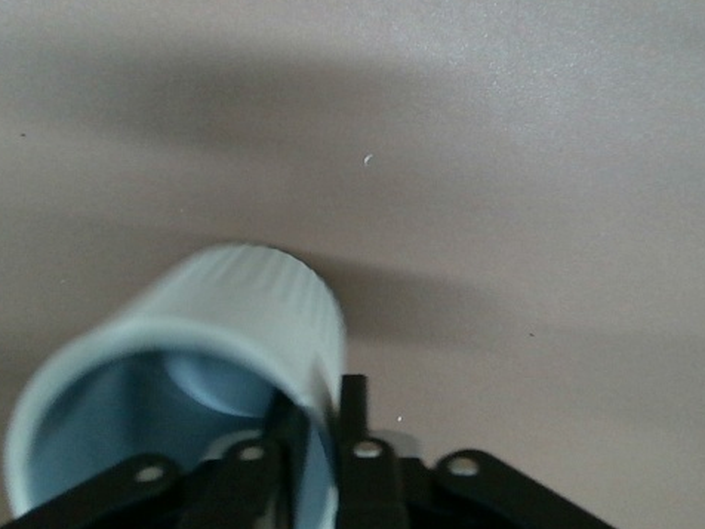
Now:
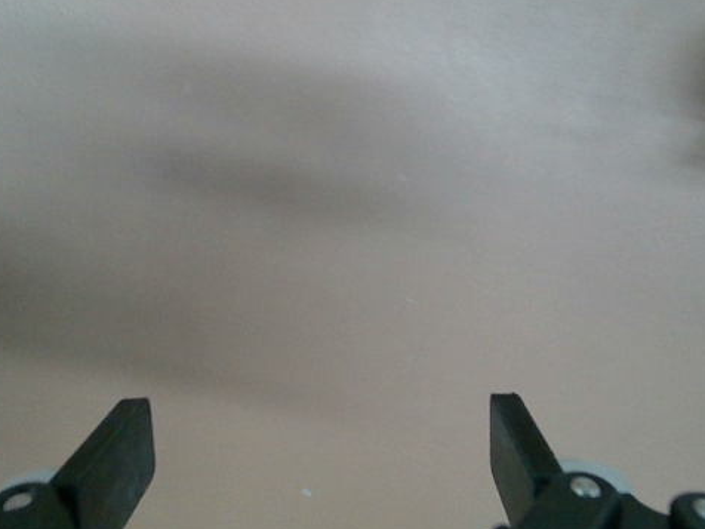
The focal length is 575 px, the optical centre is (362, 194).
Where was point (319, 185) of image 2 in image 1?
[176, 187]
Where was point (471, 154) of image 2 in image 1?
[511, 103]
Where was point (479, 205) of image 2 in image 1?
[529, 216]
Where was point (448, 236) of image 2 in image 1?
[463, 285]
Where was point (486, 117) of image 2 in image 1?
[543, 16]
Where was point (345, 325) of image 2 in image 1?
hidden
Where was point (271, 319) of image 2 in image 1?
hidden
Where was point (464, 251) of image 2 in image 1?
[499, 315]
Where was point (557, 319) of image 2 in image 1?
[697, 446]
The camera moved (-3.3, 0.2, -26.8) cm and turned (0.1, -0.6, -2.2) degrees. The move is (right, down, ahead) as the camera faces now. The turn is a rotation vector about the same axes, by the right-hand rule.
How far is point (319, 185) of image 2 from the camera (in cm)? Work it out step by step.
Same point in image 1: (176, 187)
Lens distortion: small
Corrected for the turn = (176, 187) rotated by (-0.1, 0.6, 2.2) degrees = (183, 181)
Shift in x = 183 - 319 = -136 px
Pixels from centre = 183 - 362 = -179 px
Depth = (focal length × move right - pixels from centre × move ahead) / shift = (575 × (-3.3) - (-179) × (-26.8)) / (-136) = (-1897.5 - 4797.2) / (-136) = -6694.7 / (-136) = 49.2 cm
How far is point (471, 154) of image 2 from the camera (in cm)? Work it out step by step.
Same point in image 1: (511, 103)
Lens distortion: small
Corrected for the turn = (511, 103) rotated by (-0.1, 0.6, 2.2) degrees = (521, 110)
Shift in x = 521 - 471 = 50 px
Pixels from centre = 521 - 362 = 159 px
Depth = (focal length × move right - pixels from centre × move ahead) / shift = (575 × (-3.3) - 159 × (-26.8)) / 50 = (-1897.5 - (-4261.2)) / 50 = 2363.7 / 50 = 47.3 cm
